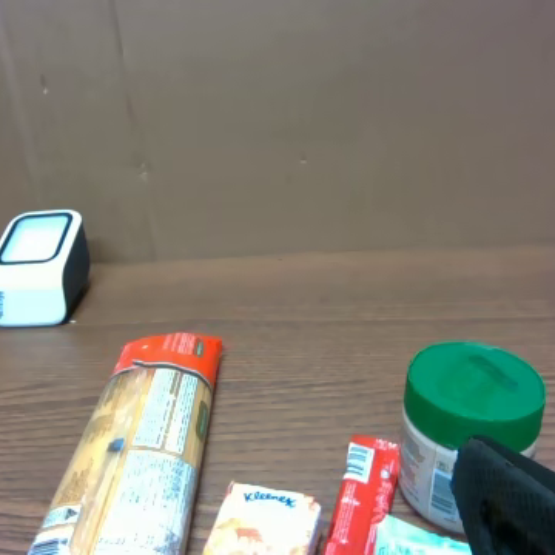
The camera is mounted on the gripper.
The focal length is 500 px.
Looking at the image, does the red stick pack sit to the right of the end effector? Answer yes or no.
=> Yes.
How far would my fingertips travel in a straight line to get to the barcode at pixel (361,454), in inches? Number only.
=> 9.8
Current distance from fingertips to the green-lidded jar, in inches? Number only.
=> 8.0
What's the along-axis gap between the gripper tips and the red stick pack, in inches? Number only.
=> 5.2
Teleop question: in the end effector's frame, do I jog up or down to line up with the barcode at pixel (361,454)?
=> down
